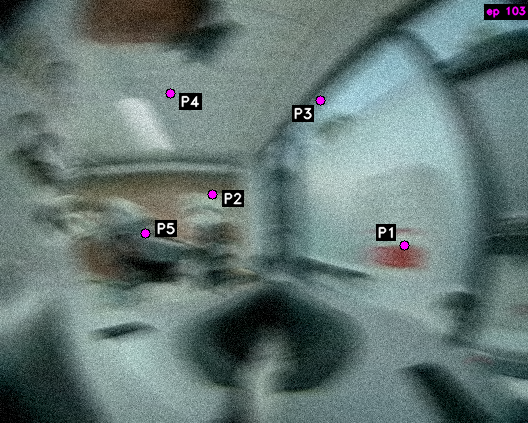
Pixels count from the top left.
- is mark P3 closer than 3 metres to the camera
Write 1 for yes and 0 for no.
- 1
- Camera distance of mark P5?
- ~0.24 metres
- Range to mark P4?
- ~1.41 metres
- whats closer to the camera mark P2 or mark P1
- mark P1
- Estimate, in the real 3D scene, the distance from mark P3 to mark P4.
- ~1.90 metres
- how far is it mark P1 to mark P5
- ~0.57 metres
